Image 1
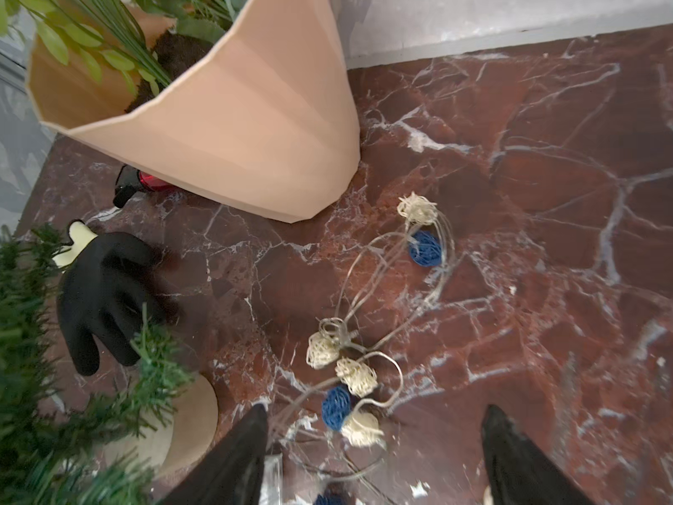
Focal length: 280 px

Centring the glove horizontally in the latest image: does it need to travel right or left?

Right

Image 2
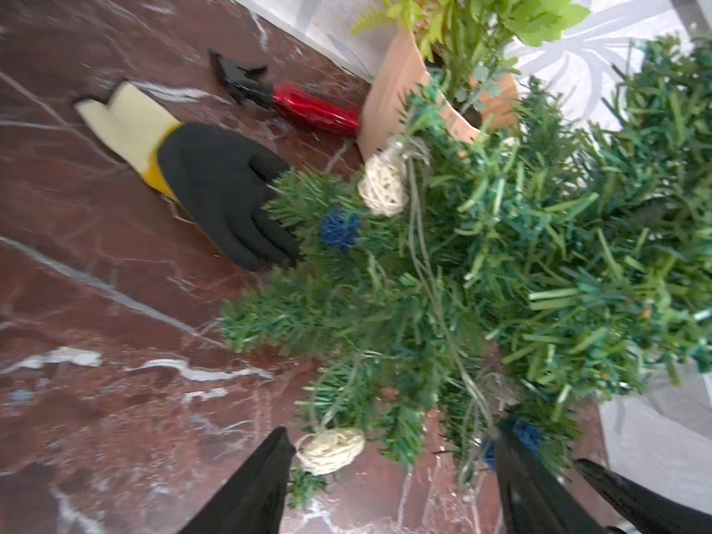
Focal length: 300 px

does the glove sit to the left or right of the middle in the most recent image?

Left

